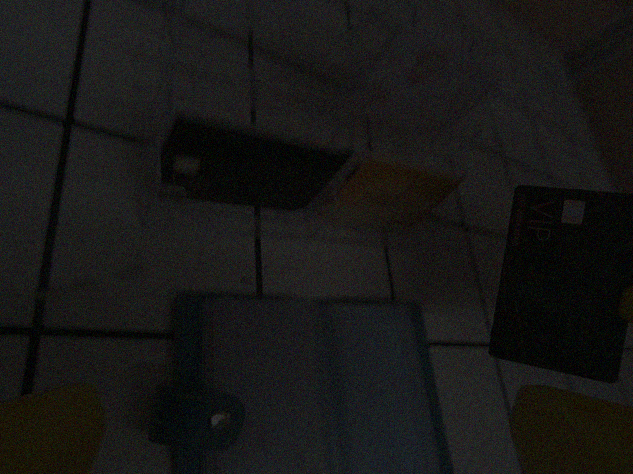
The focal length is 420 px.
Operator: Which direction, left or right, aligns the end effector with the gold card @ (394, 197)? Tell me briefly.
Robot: Confirmed: right.
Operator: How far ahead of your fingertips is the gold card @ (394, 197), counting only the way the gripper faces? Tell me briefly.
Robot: About 0.183 meters.
